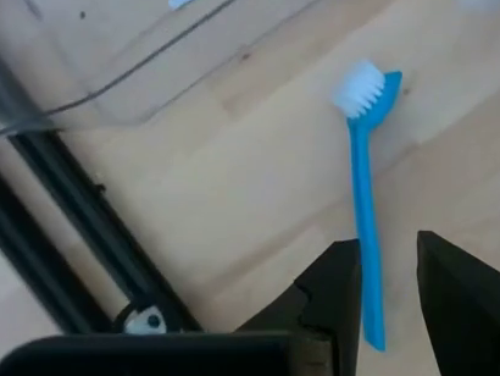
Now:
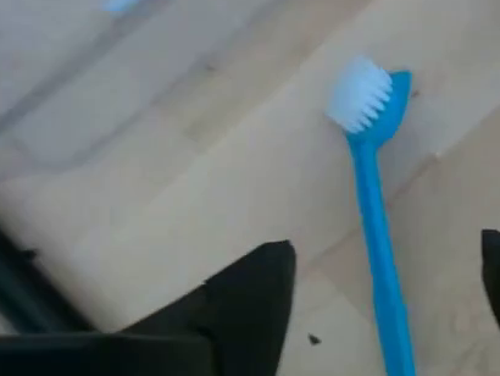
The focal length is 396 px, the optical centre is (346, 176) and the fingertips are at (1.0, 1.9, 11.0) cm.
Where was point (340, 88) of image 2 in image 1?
[344, 82]
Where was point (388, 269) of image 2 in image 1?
[369, 230]
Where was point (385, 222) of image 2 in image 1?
[371, 192]
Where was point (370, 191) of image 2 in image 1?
[360, 166]
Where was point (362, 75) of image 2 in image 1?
[361, 73]
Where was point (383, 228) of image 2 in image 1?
[368, 197]
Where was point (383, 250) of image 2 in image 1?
[366, 215]
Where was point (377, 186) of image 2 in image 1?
[366, 162]
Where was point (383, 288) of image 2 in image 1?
[365, 246]
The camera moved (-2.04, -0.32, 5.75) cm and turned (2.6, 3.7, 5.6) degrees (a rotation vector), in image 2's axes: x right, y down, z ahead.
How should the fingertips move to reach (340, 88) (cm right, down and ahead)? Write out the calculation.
In image 1: (344, 82)
Lens distortion: small
Without the rotation = (344, 82) rotated by (-2.6, -3.7, -5.6) degrees = (310, 102)
Disparity in x = 310 − 340 = -30 px
Pixels from centre = 310 − 346 = -36 px
Depth = (focal length × move right − pixels from centre × move ahead) / disparity = (396 × (-2.04) − (-36) × 5.75) / (-30) = (-807.84 − (-207)) / (-30) = -600.84 / (-30) = 20.0 cm
Right of the camera = (x − centre x) × depth / focal length = (340 − 346) × 20.0 / 396 = -0.3 cm
Down from the camera = (y − centre y) × depth / focal length = (88 − 176) × 20.0 / 396 = -4.4 cm
From the fingertips = (right, down, depth) − fingertips = (-0.3, -4.4, 20.0) − (1.0, 1.9, 11.0) = (-1.3, -6.3, 9.0) cm
Between the fingers? no
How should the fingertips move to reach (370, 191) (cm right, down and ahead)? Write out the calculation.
In image 1: (360, 166)
Lens distortion: small
Without the rotation = (360, 166) rotated by (-2.6, -3.7, -5.6) degrees = (334, 184)
Disparity in x = 334 − 370 = -36 px
Pixels from centre = 334 − 346 = -12 px
Depth = (focal length × move right − pixels from centre × move ahead) / disparity = (396 × (-2.04) − (-12) × 5.75) / (-36) = (-807.84 − (-69)) / (-36) = -738.84 / (-36) = 20.5 cm
Right of the camera = (x − centre x) × depth / focal length = (370 − 346) × 20.5 / 396 = 1.2 cm
Down from the camera = (y − centre y) × depth / focal length = (191 − 176) × 20.5 / 396 = 0.8 cm
From the fingertips = (right, down, depth) − fingertips = (1.2, 0.8, 20.5) − (1.0, 1.9, 11.0) = (0.2, -1.1, 9.5) cm
Between the fingers? no
